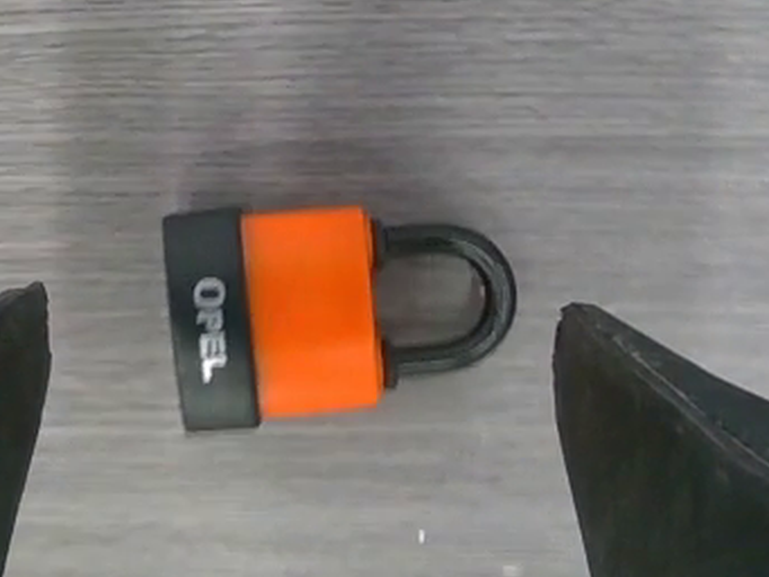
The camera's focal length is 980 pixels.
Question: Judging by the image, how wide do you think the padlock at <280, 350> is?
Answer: Just about 4.1 cm.

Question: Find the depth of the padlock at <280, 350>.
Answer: I'd estimate 19.7 cm.

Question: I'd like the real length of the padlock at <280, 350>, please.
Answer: Best guess, 7.3 cm.

